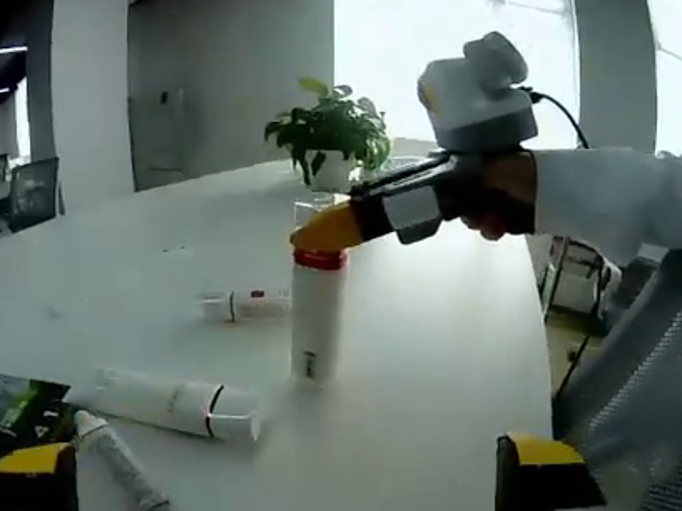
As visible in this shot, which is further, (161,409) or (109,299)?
(109,299)

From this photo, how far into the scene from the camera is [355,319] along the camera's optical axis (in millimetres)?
407

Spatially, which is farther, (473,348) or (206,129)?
(206,129)

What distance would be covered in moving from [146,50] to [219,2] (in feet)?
3.625

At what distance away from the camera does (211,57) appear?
2.727 meters

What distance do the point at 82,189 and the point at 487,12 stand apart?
3.336 m

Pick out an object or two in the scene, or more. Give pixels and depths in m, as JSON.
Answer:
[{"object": "potted plant", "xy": [330, 132], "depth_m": 0.994}, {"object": "white bottle", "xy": [318, 313], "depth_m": 0.264}, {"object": "slimmer grey tube", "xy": [122, 468], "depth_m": 0.161}, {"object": "dark green packet", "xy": [9, 416], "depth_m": 0.180}, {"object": "white counter", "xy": [415, 433], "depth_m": 0.253}, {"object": "large white tube", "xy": [167, 403], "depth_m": 0.228}]

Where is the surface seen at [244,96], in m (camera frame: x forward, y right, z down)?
(2.749, -0.786, -1.402)

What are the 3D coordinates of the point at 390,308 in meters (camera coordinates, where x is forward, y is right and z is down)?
(0.439, 0.063, 0.065)

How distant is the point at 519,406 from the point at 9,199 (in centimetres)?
245.9

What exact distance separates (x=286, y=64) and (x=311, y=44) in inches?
10.73

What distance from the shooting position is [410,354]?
351mm

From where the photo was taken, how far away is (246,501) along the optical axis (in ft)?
0.599

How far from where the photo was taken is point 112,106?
7.463 ft

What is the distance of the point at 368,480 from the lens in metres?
0.210

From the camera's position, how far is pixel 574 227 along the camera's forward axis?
21.3 centimetres

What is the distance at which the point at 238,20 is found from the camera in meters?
2.518
